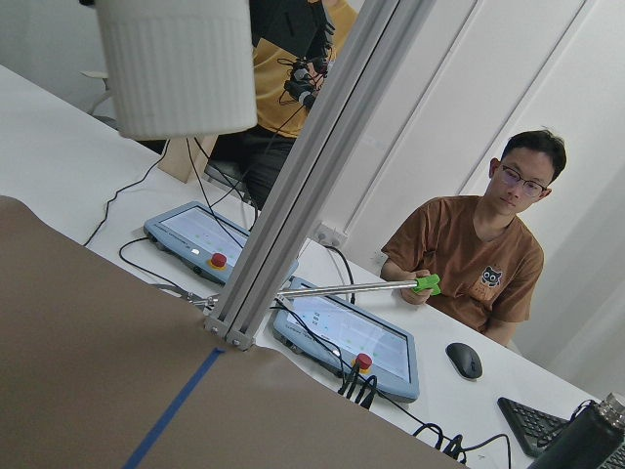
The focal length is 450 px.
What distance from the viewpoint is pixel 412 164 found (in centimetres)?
238.4

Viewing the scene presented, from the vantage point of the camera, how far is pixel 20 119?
1110mm

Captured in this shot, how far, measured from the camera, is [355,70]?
1.521 feet

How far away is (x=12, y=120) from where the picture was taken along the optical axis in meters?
1.083

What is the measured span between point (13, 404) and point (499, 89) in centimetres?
231.4

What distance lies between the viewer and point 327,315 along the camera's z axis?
92.4 centimetres

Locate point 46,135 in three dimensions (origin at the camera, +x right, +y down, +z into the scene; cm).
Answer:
(-65.3, -23.9, 110.2)

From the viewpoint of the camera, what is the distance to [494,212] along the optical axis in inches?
56.98

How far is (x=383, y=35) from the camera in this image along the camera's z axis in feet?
1.477

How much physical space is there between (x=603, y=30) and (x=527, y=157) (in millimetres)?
1210

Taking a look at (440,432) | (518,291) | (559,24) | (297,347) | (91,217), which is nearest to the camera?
(440,432)

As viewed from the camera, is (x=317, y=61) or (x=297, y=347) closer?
(x=297, y=347)

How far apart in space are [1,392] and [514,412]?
3.038ft

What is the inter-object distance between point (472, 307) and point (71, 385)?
1.331 m

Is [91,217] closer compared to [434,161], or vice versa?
[91,217]

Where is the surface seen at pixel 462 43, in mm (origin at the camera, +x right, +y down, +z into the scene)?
(714, -911, 2169)

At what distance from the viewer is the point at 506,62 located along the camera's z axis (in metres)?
2.160

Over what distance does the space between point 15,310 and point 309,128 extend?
0.371 metres

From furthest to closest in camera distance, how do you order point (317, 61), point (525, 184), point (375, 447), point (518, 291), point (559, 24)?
1. point (559, 24)
2. point (518, 291)
3. point (525, 184)
4. point (317, 61)
5. point (375, 447)

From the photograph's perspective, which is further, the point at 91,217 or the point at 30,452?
the point at 91,217

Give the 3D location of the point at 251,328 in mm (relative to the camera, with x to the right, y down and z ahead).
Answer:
(-80, 123, 580)

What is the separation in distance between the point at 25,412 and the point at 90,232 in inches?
20.01

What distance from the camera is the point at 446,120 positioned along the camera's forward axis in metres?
2.287
